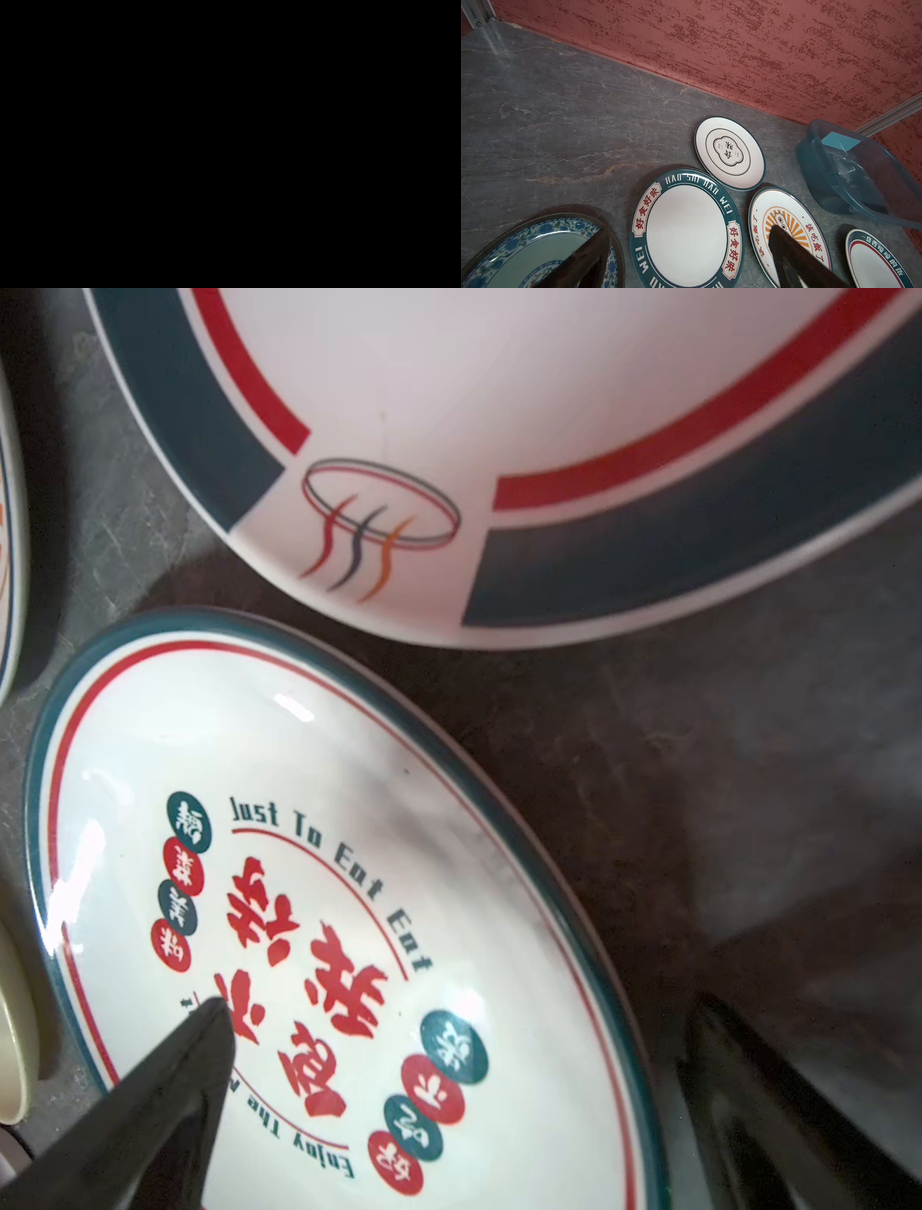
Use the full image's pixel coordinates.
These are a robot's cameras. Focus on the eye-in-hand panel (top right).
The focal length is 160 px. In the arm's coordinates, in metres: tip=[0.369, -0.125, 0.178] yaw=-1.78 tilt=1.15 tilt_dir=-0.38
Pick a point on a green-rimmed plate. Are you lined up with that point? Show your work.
Green-rimmed plate: at (685, 231)
Where the gripper would land if lowered vertically: (645, 259)
Error right in the picture ≈ 0.058 m
Error up in the picture ≈ 0.035 m
Picture right, in the arm's axes = (cos(yaw), sin(yaw)) = (cos(-1.78), sin(-1.78)) = (-0.208, -0.978)
Picture up, in the arm's axes = (-sin(yaw), cos(yaw)) = (0.978, -0.208)
Move = error right * picture right + error up * picture up = 0.058 * (-0.208, -0.978) + 0.035 * (0.978, -0.208) = (0.022, -0.064) m
New position = tip + move = (0.369, -0.125) + (0.022, -0.064) = (0.391, -0.189) m
Length of the move = sqrt(0.022^2 + (-0.064)^2) = 0.068 m
Lined up (within 0.02 m)? 0.068 >= 0.02, so no
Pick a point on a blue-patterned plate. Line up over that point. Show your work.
Blue-patterned plate: at (523, 249)
Where the gripper would land if lowered vertically: (645, 259)
Error right in the picture ≈ -0.135 m
Error up in the picture ≈ 0.007 m
Picture right, in the arm's axes = (cos(yaw), sin(yaw)) = (cos(-1.78), sin(-1.78)) = (-0.208, -0.978)
Picture up, in the arm's axes = (-sin(yaw), cos(yaw)) = (0.978, -0.208)
Move = error right * picture right + error up * picture up = -0.135 * (-0.208, -0.978) + 0.007 * (0.978, -0.208) = (0.035, 0.131) m
New position = tip + move = (0.369, -0.125) + (0.035, 0.131) = (0.404, 0.006) m
Length of the move = sqrt(0.035^2 + 0.131^2) = 0.136 m
Already lined up (within 0.02 m)? 0.136 >= 0.02, so no
